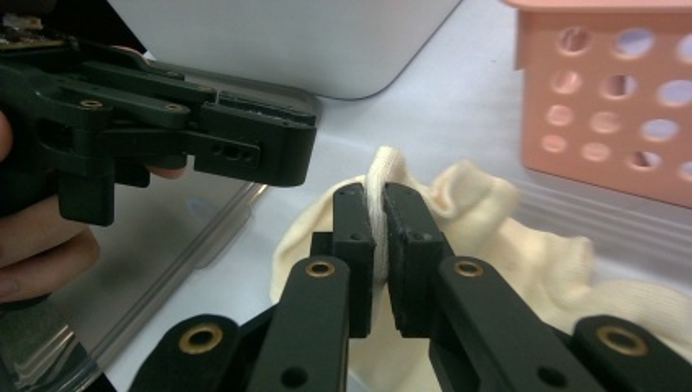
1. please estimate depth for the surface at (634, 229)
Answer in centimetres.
The camera is 13.7 centimetres from the surface at (634, 229).
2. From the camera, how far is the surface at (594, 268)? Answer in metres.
0.130 metres, roughly.
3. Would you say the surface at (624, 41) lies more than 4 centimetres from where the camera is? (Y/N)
Y.
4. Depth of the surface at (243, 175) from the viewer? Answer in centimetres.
Somewhere near 12.6 centimetres.
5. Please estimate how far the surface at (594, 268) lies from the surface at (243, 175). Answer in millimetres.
roughly 132 millimetres
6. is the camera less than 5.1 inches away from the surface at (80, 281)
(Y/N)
N.
